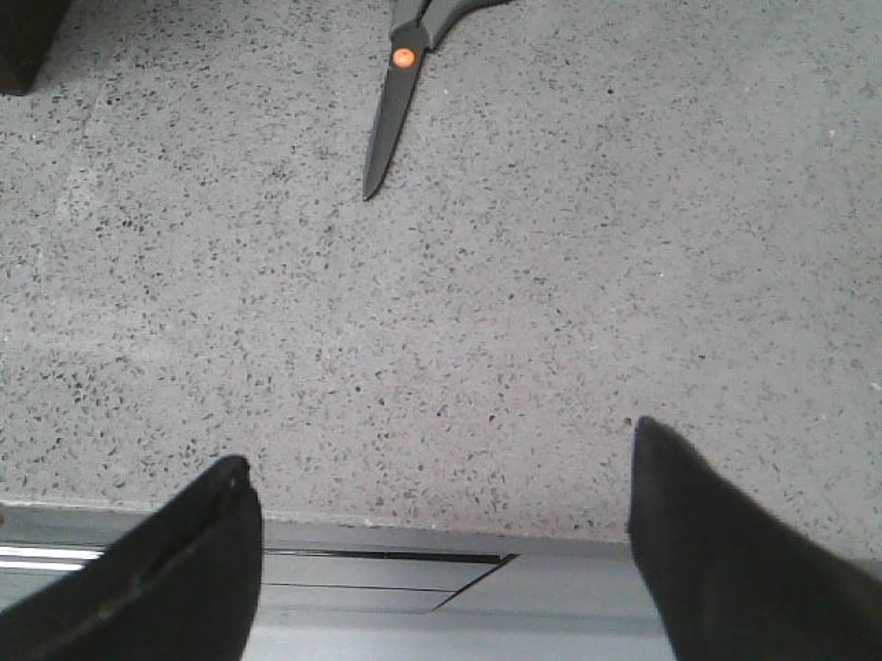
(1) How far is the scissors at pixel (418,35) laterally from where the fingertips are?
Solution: left 0.5 in
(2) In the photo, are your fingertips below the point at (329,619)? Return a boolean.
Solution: false
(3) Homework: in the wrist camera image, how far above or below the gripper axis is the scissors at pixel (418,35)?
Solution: up 3.2 in
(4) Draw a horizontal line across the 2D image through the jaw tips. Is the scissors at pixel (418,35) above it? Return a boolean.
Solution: true
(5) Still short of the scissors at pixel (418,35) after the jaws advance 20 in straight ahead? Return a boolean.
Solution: false
